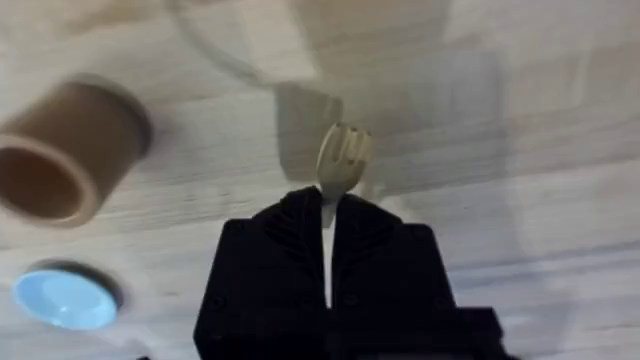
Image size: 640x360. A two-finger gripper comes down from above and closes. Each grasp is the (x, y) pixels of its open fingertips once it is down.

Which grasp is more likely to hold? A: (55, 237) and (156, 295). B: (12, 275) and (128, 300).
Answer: B

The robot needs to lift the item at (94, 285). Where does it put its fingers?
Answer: [[14, 271], [124, 312]]

